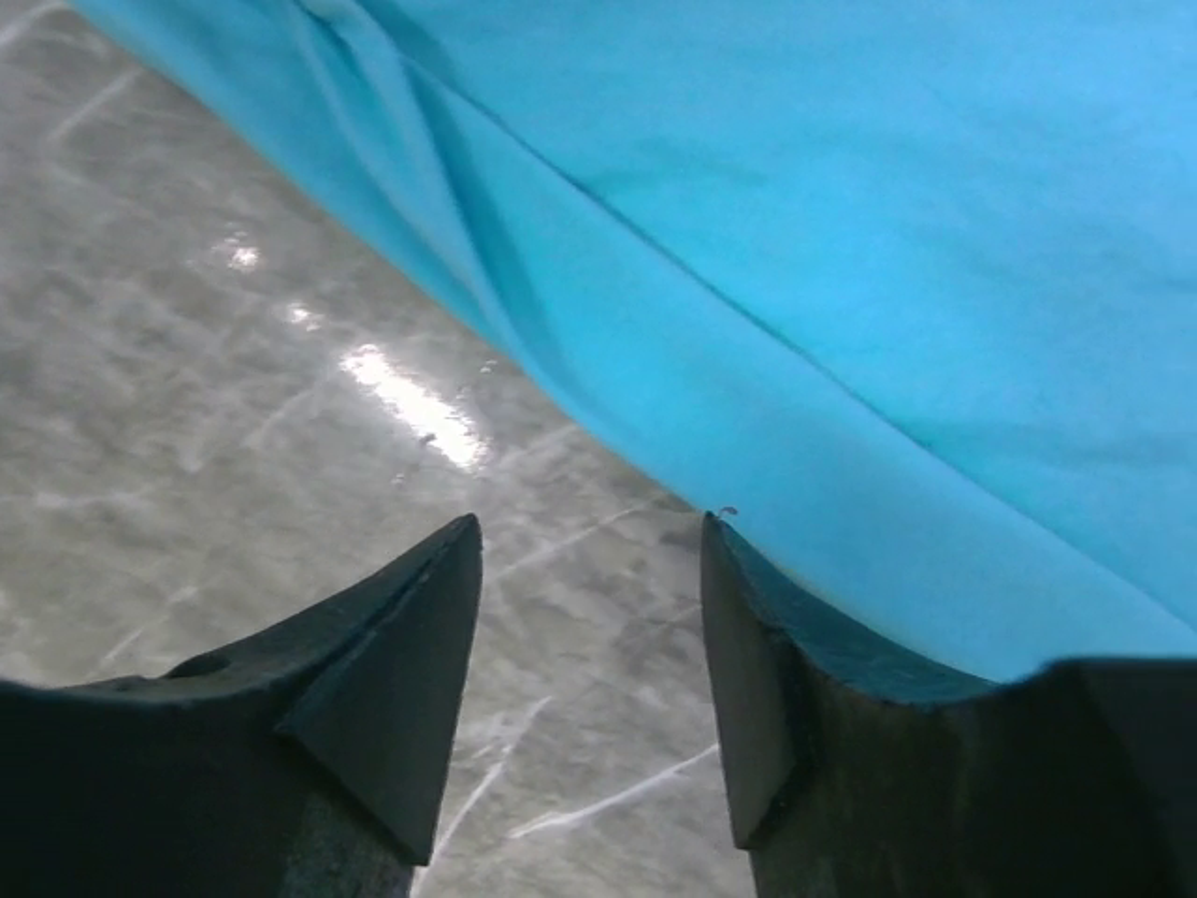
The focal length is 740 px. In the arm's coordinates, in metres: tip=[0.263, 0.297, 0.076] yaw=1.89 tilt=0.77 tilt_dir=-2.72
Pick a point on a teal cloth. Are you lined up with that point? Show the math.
Teal cloth: pixel (850, 262)
Spot straight below the gripper: (619, 484)
Offset right in the picture ≈ 0.063 m
Offset up in the picture ≈ 0.062 m
Picture right, in the arm's axes = (cos(yaw), sin(yaw)) = (cos(1.89), sin(1.89)) = (-0.314, 0.949)
Picture up, in the arm's axes = (-sin(yaw), cos(yaw)) = (-0.949, -0.314)
Move = offset right × picture right + offset up × picture up = 0.063 × (-0.314, 0.949) + 0.062 × (-0.949, -0.314) = (-0.079, 0.040) m
Goal = tip + move = (0.263, 0.297) + (-0.079, 0.040) = (0.184, 0.337) m
Distance to move = √((-0.079)² + 0.040²) = 0.089 m
Lined up (within 0.02 m)? 0.089 ≥ 0.02, so no
